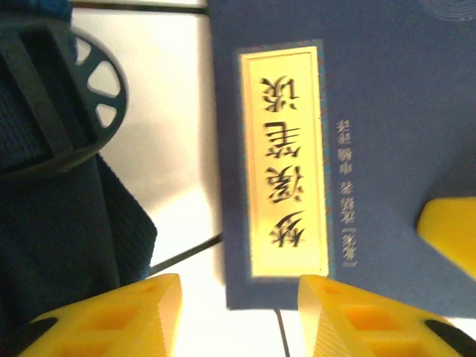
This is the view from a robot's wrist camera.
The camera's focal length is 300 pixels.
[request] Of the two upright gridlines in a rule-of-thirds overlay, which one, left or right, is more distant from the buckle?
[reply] right
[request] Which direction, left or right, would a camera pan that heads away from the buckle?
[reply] right
